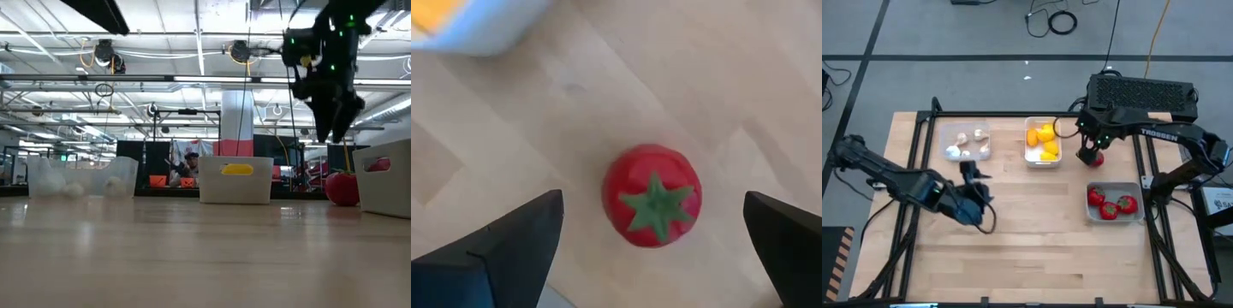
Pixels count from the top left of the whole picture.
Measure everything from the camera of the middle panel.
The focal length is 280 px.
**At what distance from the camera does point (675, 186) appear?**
16.7 cm

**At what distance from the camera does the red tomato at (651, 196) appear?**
16.2 cm

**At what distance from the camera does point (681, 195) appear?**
16.2 cm

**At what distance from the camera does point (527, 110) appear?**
21.1 cm

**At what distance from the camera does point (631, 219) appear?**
16.8 cm

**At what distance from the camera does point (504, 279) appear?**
6.6 cm

